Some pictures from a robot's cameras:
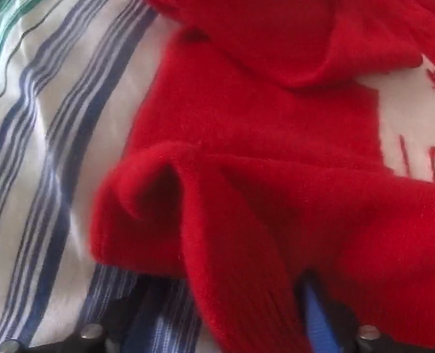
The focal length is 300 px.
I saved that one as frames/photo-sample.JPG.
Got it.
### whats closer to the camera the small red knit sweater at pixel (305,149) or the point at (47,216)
The point at (47,216)

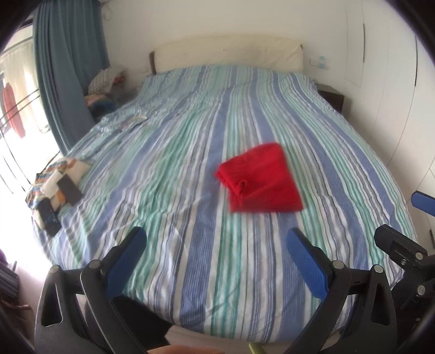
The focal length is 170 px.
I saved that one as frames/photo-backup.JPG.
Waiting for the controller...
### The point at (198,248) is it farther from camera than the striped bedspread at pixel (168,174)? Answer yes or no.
No

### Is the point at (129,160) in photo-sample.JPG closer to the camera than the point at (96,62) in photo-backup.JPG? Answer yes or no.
Yes

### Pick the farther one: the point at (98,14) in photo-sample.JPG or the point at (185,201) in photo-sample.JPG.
The point at (98,14) in photo-sample.JPG

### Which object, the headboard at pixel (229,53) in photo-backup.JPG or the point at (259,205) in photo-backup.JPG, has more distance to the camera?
The headboard at pixel (229,53) in photo-backup.JPG

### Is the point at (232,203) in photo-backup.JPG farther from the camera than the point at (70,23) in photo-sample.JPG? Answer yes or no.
Yes

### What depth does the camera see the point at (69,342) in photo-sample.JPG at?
6.5 centimetres

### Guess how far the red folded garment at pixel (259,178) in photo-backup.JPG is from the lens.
43.5 centimetres

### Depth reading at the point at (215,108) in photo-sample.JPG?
12.5 centimetres

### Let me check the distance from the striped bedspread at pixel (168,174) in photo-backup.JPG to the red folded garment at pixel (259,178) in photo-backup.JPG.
28.2 centimetres

